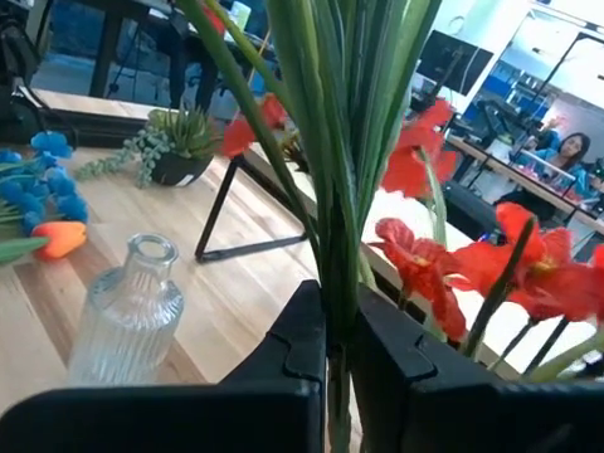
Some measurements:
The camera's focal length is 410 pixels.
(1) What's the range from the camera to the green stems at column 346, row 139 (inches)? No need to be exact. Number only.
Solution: 3
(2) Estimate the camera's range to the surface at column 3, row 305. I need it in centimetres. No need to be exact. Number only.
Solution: 31
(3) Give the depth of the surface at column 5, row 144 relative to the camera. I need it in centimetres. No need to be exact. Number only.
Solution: 48
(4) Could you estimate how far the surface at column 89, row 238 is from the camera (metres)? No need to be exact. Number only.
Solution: 0.42
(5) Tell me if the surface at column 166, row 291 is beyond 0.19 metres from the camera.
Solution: yes
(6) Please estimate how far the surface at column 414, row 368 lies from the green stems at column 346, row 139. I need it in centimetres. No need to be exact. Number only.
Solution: 5
